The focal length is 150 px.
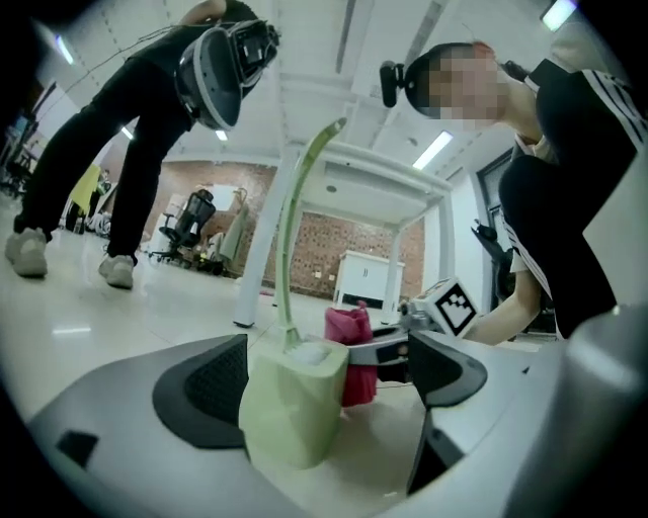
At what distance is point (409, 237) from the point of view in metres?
3.099

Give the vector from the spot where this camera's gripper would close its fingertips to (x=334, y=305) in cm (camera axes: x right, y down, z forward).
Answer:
(5.3, 59.5, 195.1)

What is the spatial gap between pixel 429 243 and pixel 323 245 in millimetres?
2289

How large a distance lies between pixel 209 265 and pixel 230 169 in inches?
90.27

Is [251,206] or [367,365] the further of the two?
[251,206]

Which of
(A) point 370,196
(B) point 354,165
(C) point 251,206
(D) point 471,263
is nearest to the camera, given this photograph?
(B) point 354,165

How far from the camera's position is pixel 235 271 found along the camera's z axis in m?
2.451

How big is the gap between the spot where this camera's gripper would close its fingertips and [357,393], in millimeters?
139

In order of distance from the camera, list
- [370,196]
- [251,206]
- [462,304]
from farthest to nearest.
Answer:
[251,206], [370,196], [462,304]

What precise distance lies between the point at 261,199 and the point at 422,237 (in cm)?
354.5

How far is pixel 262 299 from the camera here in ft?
3.334

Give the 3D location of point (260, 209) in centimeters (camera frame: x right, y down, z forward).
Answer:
(-134.0, -93.7, 272.6)

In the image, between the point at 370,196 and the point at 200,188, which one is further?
the point at 200,188

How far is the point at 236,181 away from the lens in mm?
2757

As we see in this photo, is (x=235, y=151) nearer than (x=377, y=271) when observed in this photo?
No

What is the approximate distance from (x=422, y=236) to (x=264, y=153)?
4.103m

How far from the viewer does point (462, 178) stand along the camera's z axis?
85.68 inches

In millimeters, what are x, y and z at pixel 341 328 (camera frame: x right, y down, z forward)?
(15, 93, 192)

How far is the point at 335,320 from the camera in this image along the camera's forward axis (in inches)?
7.87

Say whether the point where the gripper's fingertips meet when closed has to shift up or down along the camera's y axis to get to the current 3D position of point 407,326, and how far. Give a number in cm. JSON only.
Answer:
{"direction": "down", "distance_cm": 4.8}

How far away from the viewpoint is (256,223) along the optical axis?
8.762 ft

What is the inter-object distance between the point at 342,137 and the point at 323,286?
2810 millimetres

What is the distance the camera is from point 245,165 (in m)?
2.866

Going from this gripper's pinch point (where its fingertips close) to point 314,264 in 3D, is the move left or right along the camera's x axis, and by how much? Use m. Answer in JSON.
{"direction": "left", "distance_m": 0.289}

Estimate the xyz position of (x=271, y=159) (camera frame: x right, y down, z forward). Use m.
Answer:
(-1.309, -2.228, 2.956)

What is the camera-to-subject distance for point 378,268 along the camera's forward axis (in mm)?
2347

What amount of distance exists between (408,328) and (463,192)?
3.324 metres
